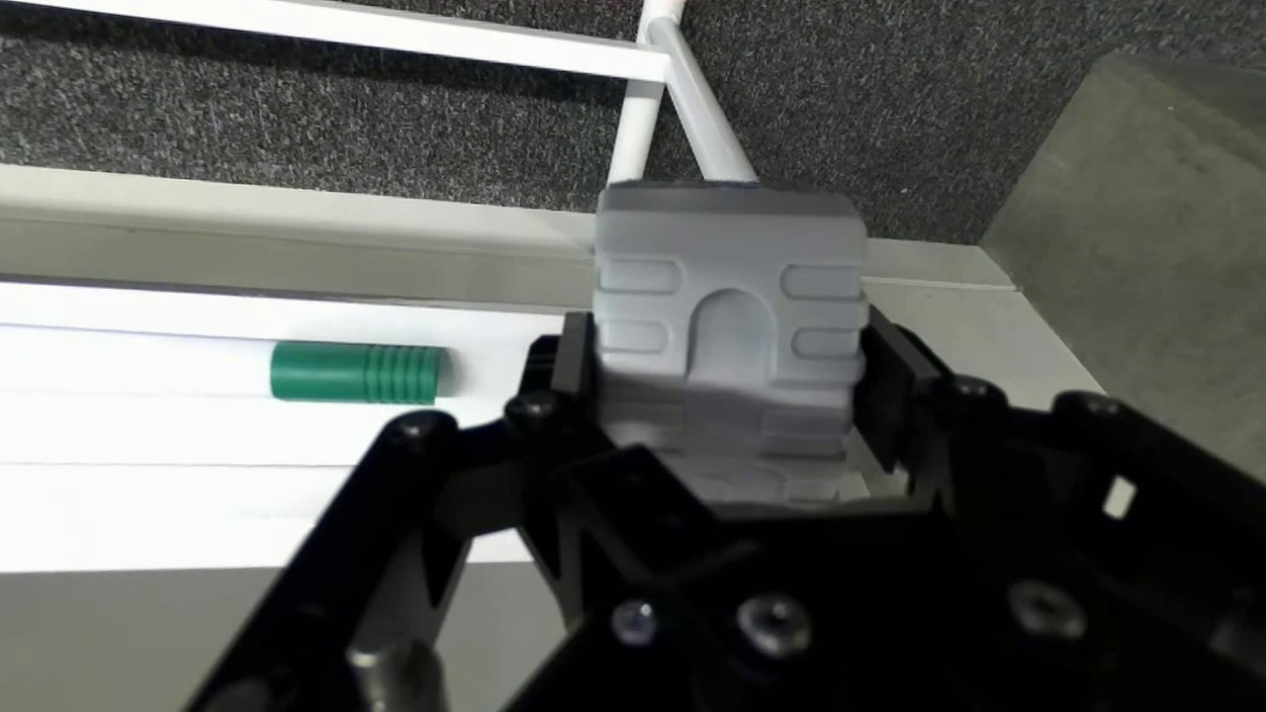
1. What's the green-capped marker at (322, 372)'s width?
~1.6 cm
